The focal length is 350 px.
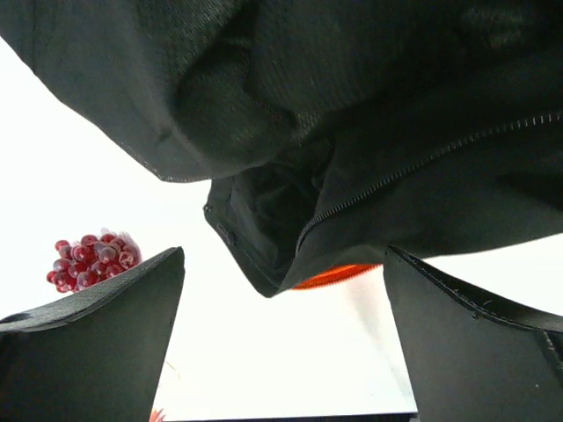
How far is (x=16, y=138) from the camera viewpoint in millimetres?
559

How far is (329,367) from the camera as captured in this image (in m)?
0.366

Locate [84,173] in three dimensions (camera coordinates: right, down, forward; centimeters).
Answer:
(-29.0, -5.8, 49.4)

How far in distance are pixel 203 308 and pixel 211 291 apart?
31 millimetres

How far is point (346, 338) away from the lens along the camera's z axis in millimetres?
349

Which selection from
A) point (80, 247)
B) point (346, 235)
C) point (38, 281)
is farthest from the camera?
point (38, 281)

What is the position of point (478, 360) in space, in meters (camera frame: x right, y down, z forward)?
(0.043, 0.033, 0.076)

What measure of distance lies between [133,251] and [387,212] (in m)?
0.401

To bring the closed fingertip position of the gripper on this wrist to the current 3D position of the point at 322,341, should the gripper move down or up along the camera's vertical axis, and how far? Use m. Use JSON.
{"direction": "down", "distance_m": 0.119}

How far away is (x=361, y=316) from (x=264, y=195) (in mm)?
154

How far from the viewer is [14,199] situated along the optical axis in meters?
0.604

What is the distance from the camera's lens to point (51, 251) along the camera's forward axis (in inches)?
22.94

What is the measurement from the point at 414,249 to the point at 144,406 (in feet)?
0.426

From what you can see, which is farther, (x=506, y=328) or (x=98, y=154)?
(x=98, y=154)

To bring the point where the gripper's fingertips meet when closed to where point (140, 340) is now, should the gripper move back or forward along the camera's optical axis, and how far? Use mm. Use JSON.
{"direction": "back", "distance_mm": 45}

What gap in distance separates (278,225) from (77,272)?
331 millimetres

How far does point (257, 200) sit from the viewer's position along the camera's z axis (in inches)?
11.77

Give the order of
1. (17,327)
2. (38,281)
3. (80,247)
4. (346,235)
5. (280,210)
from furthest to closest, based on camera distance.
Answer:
(38,281) > (80,247) > (280,210) > (346,235) > (17,327)

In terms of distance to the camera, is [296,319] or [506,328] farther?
[296,319]

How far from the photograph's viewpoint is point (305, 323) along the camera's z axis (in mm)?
368

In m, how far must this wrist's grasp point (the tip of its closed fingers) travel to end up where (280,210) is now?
0.148

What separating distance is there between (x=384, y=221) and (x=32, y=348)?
142 mm

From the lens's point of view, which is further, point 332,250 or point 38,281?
point 38,281

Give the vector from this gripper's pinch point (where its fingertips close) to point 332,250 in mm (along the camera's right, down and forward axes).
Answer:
(24, 1, 21)

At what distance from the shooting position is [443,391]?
0.093 meters

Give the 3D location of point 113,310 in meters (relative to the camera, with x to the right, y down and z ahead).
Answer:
(-0.045, 0.026, 0.089)

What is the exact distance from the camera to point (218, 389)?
45.9 centimetres
